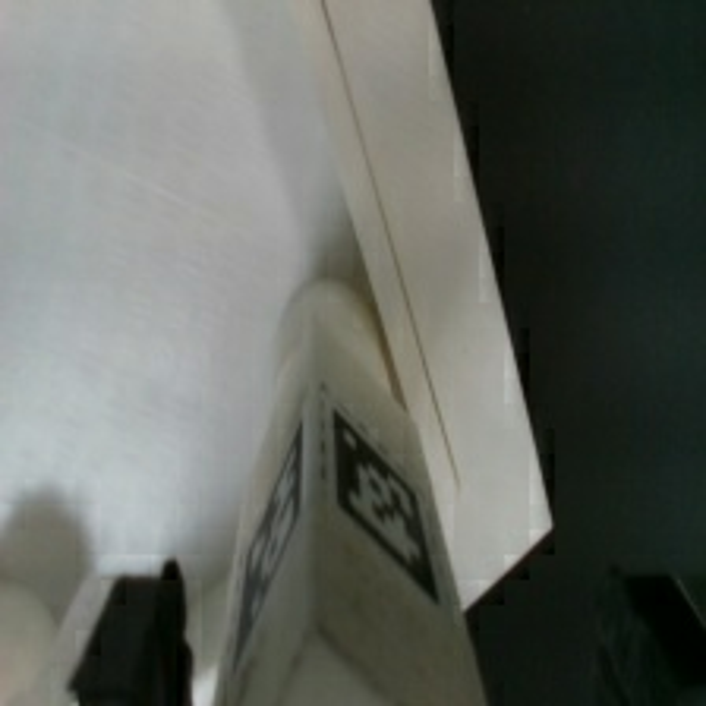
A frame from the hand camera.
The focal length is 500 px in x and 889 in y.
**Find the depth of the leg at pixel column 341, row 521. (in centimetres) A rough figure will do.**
7 cm.

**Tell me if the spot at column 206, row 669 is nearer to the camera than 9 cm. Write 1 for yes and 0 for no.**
0

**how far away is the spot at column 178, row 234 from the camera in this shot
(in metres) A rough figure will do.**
0.14 m.

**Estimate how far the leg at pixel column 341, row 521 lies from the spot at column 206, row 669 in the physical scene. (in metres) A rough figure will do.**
0.08 m.

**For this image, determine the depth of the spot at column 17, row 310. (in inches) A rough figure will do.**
5 in.

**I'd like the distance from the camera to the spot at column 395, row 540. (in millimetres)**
81 mm.

